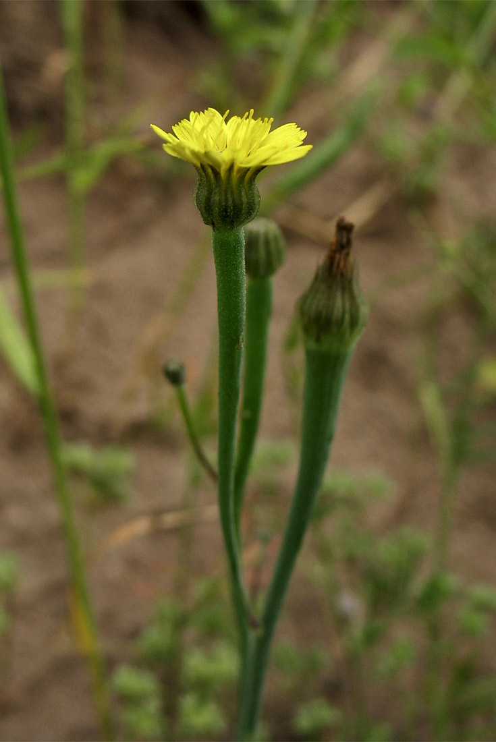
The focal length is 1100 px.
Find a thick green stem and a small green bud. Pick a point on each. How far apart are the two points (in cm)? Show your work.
Thick green stem: pixel (229, 400), depth ≈ 6.9 cm
Small green bud: pixel (335, 298), depth ≈ 7.6 cm
Difference across the image ≈ 1.0 cm
Depth difference = 7.6 - 6.9 = 0.7 cm
Total distance = sqrt(difference across the image^2 + depth difference^2) = sqrt(1.0^2 + 0.7^2) = 1.2 cm
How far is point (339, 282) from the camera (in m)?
0.075
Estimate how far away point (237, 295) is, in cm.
6.4
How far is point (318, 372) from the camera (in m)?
0.077
